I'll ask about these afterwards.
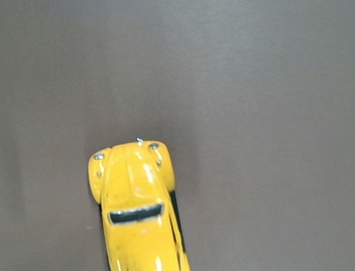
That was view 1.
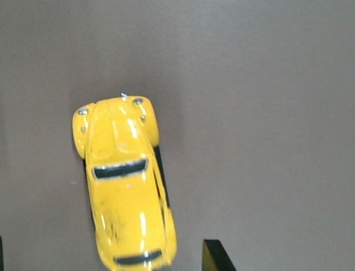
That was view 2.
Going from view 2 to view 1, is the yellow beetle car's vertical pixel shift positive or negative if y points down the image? positive
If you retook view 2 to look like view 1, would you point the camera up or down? up
